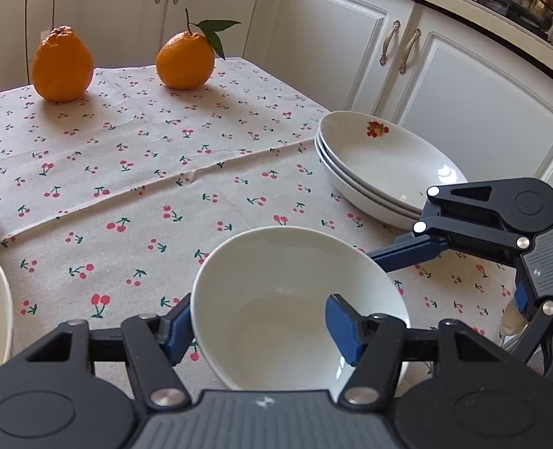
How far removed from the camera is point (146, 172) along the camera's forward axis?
26.6 centimetres

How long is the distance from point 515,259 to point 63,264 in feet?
0.87

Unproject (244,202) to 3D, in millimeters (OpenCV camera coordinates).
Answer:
(-27, -18, 270)

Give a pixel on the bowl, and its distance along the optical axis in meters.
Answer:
(278, 305), 0.182 meters

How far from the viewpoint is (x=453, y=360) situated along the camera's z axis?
0.07m

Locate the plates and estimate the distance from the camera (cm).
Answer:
(379, 156), 38.0 cm

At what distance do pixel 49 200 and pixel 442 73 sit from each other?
87.8cm

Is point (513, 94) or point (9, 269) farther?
point (513, 94)

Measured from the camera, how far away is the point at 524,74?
55.3cm

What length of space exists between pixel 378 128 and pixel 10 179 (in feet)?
1.32

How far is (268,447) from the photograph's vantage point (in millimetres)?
43

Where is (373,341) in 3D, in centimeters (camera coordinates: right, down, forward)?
(2.8, 3.4, 8.8)

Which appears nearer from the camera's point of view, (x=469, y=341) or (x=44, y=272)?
(x=469, y=341)

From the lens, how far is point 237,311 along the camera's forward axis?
0.545 ft

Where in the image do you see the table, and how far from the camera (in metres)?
(135, 172), 0.262 metres

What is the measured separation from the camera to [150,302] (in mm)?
184

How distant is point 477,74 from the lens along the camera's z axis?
0.65 metres

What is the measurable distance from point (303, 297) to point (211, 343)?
0.234ft

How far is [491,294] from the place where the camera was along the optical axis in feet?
0.89

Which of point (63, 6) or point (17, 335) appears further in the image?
point (63, 6)
